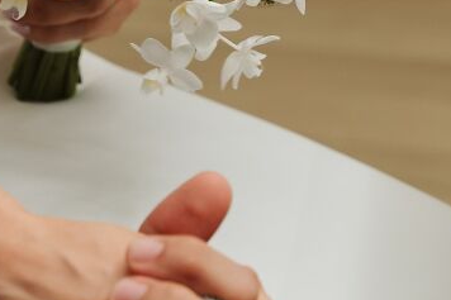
> Does the bouquet stem wrap measure less than 0.92 inches from side to side?
no
